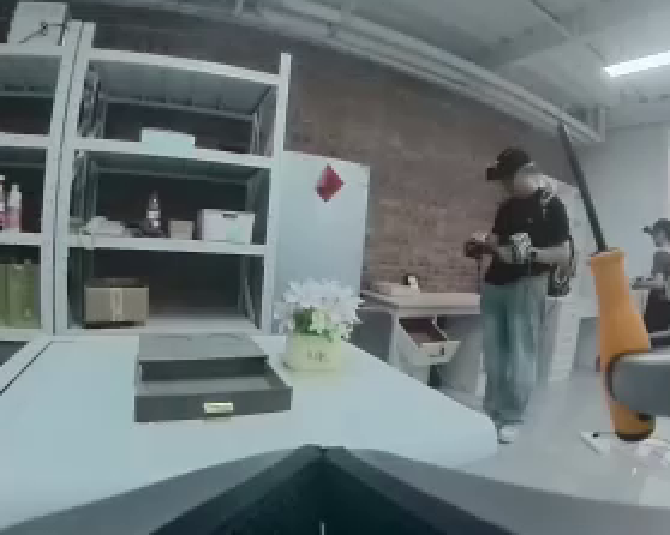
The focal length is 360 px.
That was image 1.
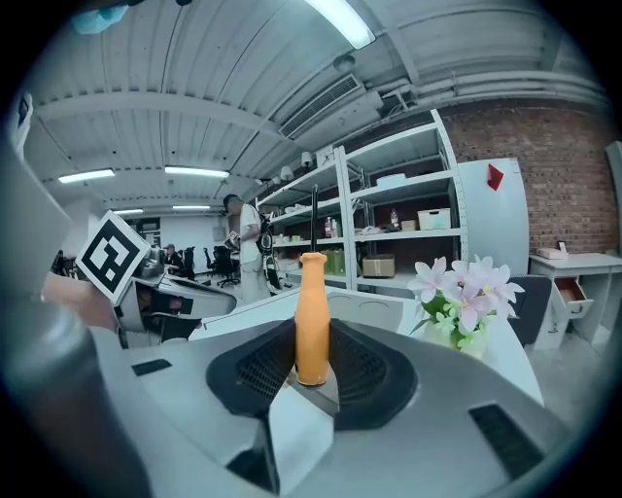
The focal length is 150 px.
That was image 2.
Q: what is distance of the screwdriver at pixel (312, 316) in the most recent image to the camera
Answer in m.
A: 0.10 m
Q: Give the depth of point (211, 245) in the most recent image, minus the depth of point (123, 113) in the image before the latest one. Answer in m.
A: 3.14 m
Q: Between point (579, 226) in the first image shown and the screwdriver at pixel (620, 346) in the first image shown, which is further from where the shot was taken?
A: Point (579, 226) in the first image shown
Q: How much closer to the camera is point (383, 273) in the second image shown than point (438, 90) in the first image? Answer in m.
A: 1.71 m
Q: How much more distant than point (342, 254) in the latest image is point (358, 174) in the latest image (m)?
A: 0.24 m
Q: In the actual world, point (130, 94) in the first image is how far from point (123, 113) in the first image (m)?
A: 0.15 m
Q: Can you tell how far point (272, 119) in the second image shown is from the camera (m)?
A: 1.69 m
